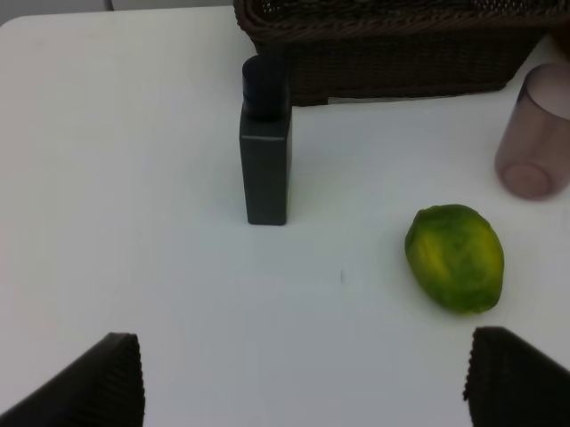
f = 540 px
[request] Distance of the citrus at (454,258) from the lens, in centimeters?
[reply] I'd estimate 37.9 cm.
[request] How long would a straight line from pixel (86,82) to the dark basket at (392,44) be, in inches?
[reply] Straight line: 12.6 in.
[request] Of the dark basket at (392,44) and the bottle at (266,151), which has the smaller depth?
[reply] The bottle is closer to the camera.
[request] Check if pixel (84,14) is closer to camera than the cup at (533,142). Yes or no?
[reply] No
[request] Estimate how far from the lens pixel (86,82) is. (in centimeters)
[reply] Its depth is about 58.1 cm.
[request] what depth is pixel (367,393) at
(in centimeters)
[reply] 36.7 cm from the camera.
